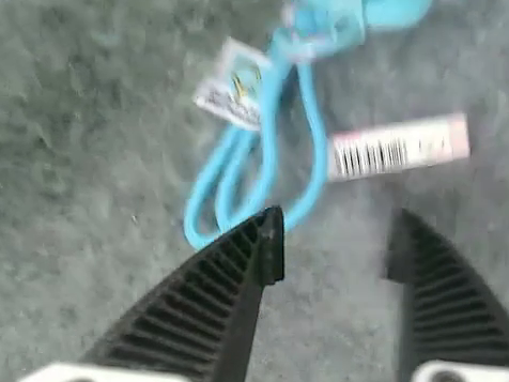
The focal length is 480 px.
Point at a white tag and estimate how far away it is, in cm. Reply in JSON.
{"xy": [400, 147], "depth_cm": 18.8}
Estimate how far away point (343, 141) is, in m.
0.186
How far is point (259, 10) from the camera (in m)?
0.193
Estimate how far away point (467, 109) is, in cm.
20.1
